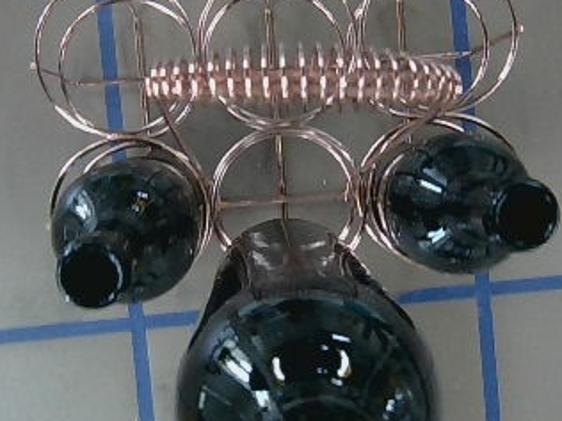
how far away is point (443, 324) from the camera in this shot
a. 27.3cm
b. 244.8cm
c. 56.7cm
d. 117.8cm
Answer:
c. 56.7cm
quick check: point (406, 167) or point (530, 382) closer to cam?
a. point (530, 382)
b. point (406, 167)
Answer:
b. point (406, 167)
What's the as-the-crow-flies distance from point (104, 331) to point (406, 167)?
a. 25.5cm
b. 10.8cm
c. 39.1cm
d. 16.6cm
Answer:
a. 25.5cm
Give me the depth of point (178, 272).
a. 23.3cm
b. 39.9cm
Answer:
b. 39.9cm
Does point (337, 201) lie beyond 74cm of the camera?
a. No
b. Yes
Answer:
a. No
